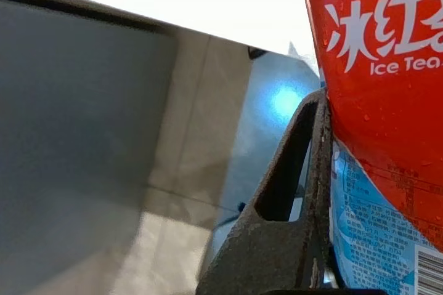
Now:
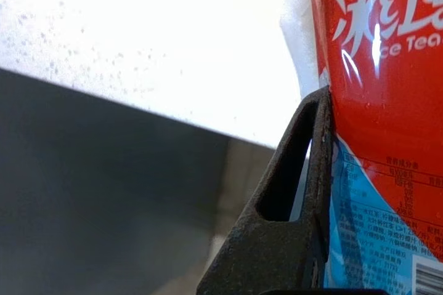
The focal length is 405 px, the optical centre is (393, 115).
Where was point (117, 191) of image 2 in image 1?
[53, 153]
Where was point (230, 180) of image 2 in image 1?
[168, 157]
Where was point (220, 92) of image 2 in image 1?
[213, 3]
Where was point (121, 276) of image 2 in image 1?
[50, 245]
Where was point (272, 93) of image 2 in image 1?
[259, 5]
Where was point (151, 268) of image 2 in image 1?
[82, 241]
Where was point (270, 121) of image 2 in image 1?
[256, 27]
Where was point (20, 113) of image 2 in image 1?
out of view
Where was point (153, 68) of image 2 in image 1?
out of view
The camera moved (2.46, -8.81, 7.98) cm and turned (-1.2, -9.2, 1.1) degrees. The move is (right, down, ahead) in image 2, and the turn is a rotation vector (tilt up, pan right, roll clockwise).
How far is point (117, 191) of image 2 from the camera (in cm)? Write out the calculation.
Same point in image 1: (53, 153)
Lens distortion: small
Corrected for the turn = (53, 153) rotated by (1.2, 9.2, -1.1) degrees = (152, 146)
Disparity in y = 146 - 191 = -45 px
Pixels from centre = 146 - 115 = 31 px
Depth = (focal length * move down - pixels from centre * move ahead) / disparity = (405 * (-8.81) - 31 * 7.98) / (-45) = (-3568.05 - 247.38) / (-45) = -3815.43 / (-45) = 84.8 cm
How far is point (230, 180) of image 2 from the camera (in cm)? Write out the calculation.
Same point in image 1: (168, 157)
Lens distortion: small
Corrected for the turn = (168, 157) rotated by (1.2, 9.2, -1.1) degrees = (248, 149)
Disparity in y = 149 - 180 = -31 px
Pixels from centre = 149 - 115 = 34 px
Depth = (focal length * move down - pixels from centre * move ahead) / disparity = (405 * (-8.81) - 34 * 7.98) / (-31) = (-3568.05 - 271.32) / (-31) = -3839.37 / (-31) = 123.9 cm
